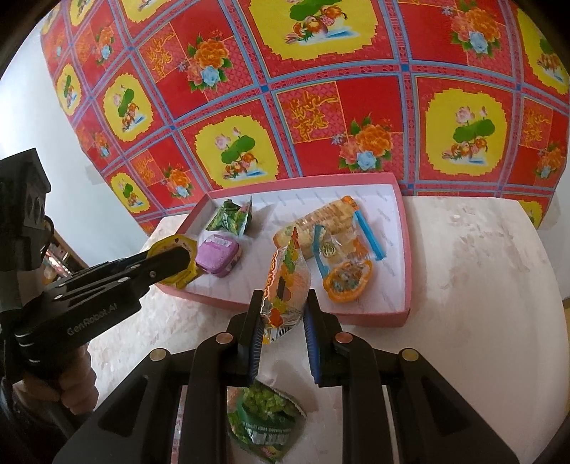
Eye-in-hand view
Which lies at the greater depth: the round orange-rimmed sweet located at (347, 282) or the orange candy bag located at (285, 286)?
The round orange-rimmed sweet.

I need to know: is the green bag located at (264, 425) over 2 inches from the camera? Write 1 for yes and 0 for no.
1

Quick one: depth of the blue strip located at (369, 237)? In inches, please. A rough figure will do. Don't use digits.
Eight inches.

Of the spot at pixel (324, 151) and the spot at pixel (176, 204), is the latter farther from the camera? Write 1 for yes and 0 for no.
1

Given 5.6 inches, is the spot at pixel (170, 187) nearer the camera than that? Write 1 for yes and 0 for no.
0

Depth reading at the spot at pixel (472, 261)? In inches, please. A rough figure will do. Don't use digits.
Six inches.

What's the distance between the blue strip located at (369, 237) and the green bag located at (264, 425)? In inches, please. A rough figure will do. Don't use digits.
Seven inches.

